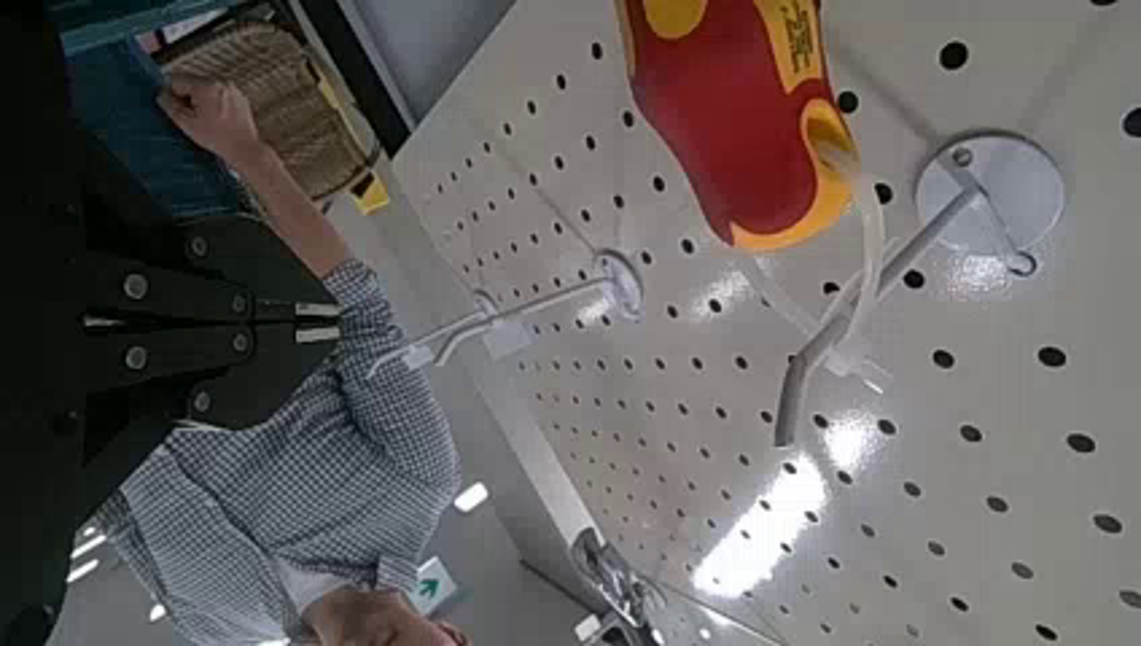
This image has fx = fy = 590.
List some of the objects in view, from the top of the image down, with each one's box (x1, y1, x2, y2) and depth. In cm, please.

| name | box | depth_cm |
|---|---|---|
| white perforated pegboard | [396, 0, 1141, 646] | 19.7 |
| woven brown basket | [164, 22, 369, 199] | 170.0 |
| blue fabric | [67, 40, 248, 221] | 68.5 |
| metal pegboard hook | [775, 135, 1066, 447] | 14.8 |
| metal pegboard hook | [369, 250, 643, 380] | 29.4 |
| green exit sign | [412, 557, 457, 616] | 287.5 |

